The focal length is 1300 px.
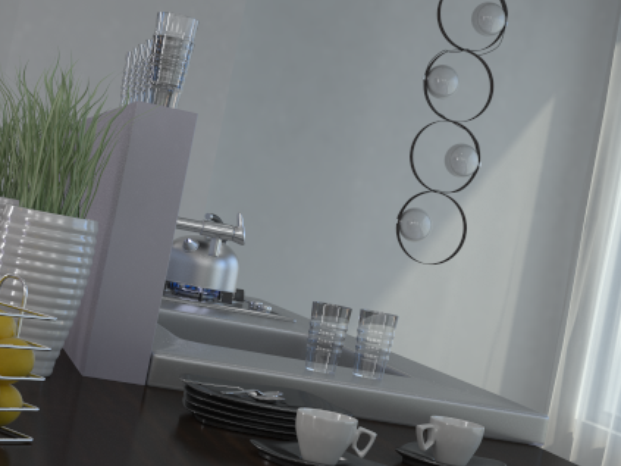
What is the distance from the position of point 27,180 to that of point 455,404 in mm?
830

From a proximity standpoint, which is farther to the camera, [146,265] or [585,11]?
[585,11]

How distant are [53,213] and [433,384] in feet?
2.88

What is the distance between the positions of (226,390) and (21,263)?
0.36 meters

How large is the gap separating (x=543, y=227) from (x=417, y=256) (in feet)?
2.41

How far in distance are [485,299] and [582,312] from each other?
0.53 metres

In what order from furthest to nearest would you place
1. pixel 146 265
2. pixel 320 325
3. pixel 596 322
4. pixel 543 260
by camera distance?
1. pixel 543 260
2. pixel 596 322
3. pixel 320 325
4. pixel 146 265

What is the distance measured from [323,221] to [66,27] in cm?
182

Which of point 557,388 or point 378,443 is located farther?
point 557,388

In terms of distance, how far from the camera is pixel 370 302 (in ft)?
22.0

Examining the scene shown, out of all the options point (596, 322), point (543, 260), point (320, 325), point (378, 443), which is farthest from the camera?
point (543, 260)

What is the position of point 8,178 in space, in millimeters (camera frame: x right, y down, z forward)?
(-653, -118, 2823)

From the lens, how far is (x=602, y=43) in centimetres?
701

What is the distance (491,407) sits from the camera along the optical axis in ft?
7.47

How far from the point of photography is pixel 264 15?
256 inches

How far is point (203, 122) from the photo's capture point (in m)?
5.56

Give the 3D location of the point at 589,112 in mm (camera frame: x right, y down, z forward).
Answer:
(1509, -651, 7005)

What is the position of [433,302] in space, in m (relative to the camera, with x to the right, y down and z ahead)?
(0.65, 0.36, 6.81)

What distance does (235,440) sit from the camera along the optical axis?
1.74 m

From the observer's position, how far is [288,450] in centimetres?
167

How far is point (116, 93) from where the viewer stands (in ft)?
17.9

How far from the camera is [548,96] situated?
6932 millimetres

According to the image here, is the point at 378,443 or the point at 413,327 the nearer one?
the point at 378,443
